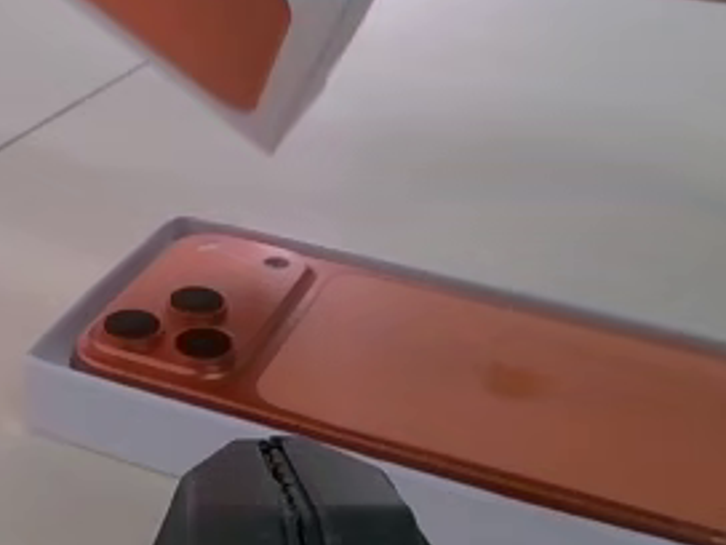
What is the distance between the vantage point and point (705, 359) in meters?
0.28

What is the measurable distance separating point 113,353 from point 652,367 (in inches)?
5.23

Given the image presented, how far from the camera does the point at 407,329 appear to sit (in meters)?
0.28

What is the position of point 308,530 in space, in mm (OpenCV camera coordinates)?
(-4, 18, 72)

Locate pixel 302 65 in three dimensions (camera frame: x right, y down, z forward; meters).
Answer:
(-0.013, -0.044, 0.232)

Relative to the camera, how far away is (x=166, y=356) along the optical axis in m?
0.25

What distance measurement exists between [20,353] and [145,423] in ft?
0.21

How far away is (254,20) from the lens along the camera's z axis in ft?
0.74

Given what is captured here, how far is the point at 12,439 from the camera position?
25.6 cm

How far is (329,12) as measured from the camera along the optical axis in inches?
8.48

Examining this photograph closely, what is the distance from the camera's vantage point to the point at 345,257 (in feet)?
1.01

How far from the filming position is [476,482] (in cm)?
23.0

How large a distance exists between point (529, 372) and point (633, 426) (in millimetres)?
28

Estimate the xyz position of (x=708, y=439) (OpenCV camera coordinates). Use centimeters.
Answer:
(7.6, 3.8, 25.0)

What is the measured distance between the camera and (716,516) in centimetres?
22.6
